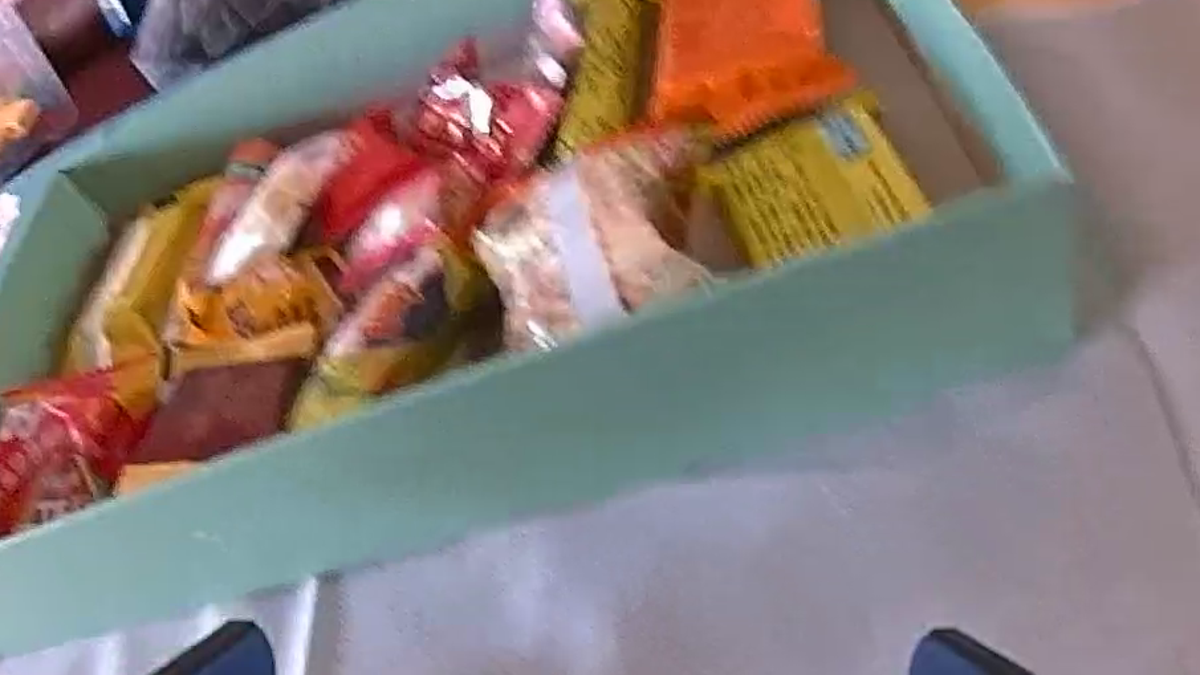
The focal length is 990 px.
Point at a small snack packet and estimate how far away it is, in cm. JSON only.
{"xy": [577, 248], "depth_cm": 23.3}
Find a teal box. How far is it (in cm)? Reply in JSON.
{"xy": [724, 374], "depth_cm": 22.0}
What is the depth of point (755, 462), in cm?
24.2
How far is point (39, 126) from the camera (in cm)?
79.9
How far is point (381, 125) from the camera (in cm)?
38.9
